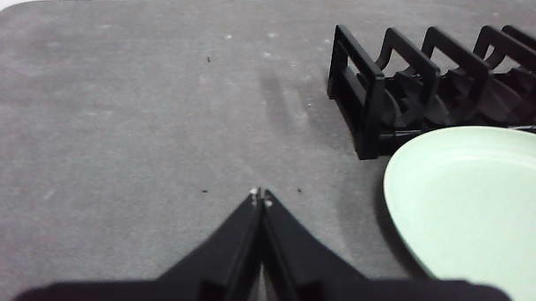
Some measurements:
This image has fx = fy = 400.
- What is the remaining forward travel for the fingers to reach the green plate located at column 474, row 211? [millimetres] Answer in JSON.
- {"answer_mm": 151}
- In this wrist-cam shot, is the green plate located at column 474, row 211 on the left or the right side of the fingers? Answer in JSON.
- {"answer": "right"}
